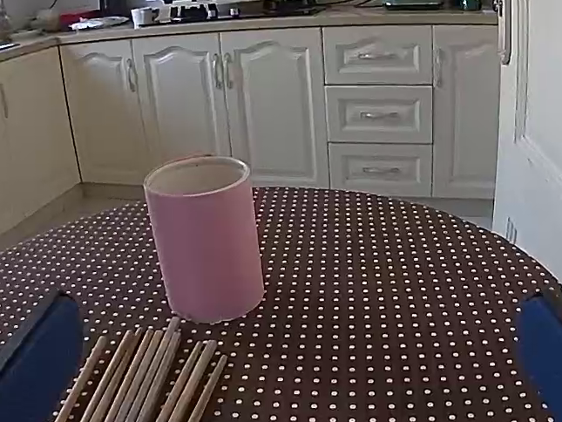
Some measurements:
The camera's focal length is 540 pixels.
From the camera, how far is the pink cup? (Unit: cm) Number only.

35.7

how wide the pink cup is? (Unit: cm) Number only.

7.4

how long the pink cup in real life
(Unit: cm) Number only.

13.0

